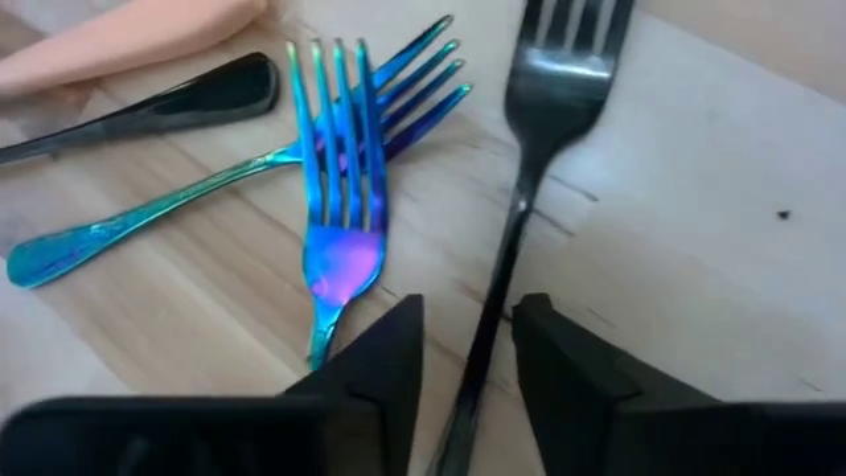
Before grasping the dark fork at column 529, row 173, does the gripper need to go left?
no

